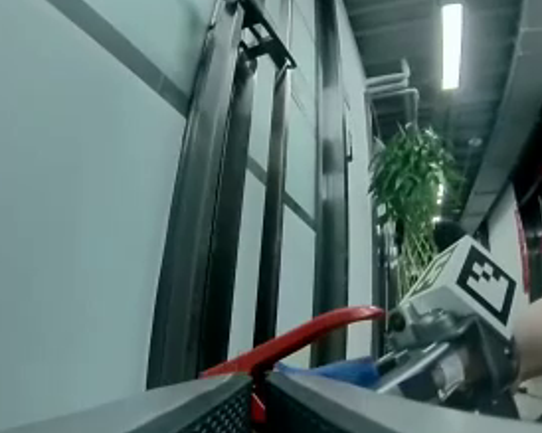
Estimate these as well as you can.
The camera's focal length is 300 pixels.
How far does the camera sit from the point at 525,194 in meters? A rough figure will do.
Depth: 3.8 metres.
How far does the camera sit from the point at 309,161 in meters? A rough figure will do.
Depth: 1.1 metres.
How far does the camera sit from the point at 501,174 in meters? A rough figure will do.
Depth: 4.1 metres.
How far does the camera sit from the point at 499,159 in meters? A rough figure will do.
Depth: 3.7 metres.
